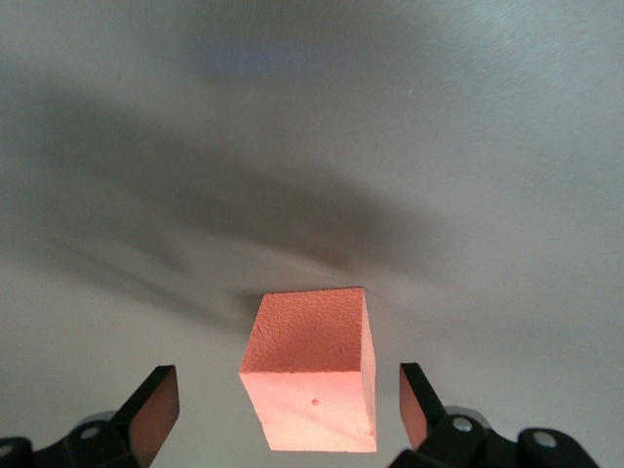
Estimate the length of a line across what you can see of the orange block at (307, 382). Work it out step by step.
Actual span: about 8.3 cm
Edges: (306, 291), (308, 449)
Span in the image = sqrt((308 - 306)^2 + (449 - 291)^2) = 158 px
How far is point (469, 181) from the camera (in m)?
0.17
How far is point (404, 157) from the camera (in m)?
0.17
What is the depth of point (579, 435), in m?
0.24
